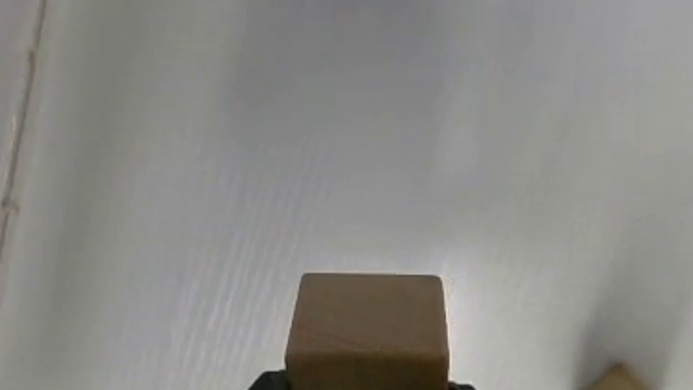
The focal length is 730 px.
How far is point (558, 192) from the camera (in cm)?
31.4
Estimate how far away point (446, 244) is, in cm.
32.0
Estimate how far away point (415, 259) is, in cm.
32.2
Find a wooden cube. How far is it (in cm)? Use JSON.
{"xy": [368, 344], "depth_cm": 13.5}
